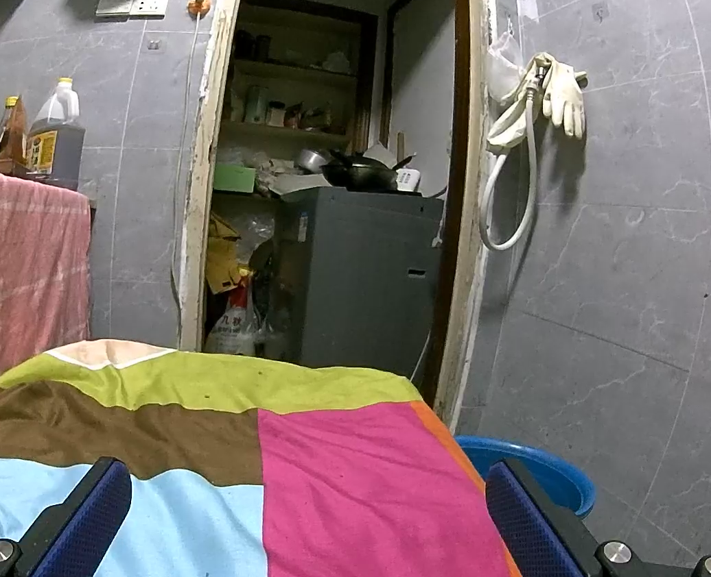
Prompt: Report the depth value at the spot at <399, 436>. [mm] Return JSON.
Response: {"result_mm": 378}

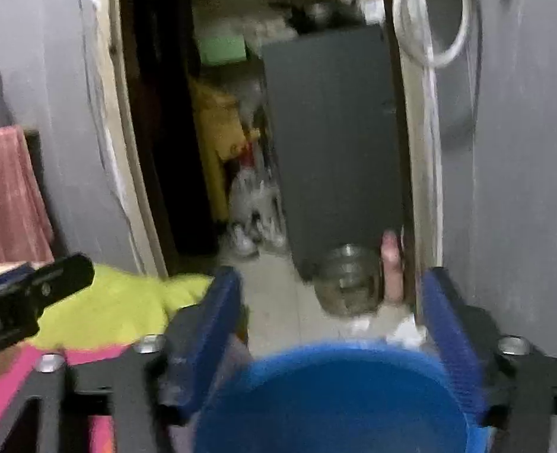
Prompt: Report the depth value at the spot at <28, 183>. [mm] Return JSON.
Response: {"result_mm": 702}

